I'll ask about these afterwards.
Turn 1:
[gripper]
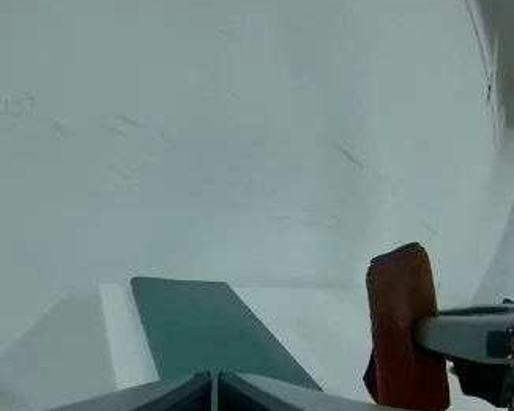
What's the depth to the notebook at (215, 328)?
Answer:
250 mm, roughly.
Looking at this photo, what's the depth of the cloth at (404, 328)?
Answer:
Depth: 158 mm.
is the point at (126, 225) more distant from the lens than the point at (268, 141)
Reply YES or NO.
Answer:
NO.
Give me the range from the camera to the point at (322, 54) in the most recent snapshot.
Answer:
428 mm from the camera.
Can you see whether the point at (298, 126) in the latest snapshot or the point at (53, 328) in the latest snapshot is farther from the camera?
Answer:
I think the point at (298, 126) in the latest snapshot.
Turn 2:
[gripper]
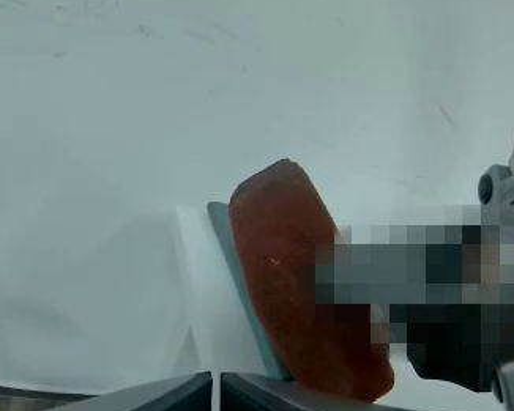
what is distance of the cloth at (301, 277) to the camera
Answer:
Somewhere near 122 mm.
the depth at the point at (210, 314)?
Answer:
Maybe 159 mm.
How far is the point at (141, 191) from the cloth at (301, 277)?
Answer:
The distance is about 249 mm.
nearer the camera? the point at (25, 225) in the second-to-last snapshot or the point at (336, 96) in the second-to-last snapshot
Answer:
The point at (25, 225) in the second-to-last snapshot is closer to the camera.
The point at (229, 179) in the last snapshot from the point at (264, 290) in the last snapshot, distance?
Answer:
They're about 226 mm apart.
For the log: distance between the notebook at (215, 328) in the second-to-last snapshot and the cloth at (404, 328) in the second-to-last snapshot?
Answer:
roughly 197 mm
